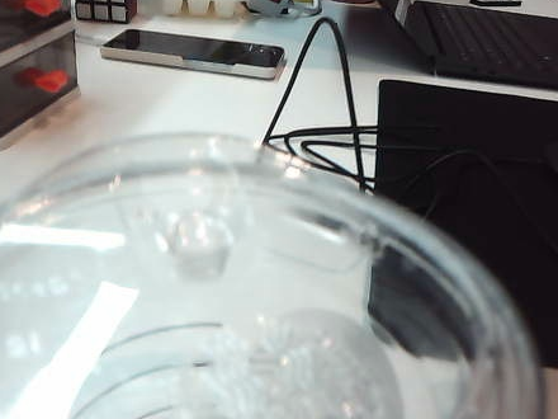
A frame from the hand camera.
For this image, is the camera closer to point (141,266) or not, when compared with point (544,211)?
Yes.
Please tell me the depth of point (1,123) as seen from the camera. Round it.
14 inches.
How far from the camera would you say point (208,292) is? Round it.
10 inches.
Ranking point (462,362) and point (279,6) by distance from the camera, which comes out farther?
Point (279,6).
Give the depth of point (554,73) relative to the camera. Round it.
23 inches.
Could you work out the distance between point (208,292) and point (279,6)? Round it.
21 inches.
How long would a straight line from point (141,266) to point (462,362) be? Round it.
6 inches.
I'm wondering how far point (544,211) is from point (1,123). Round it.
13 inches.
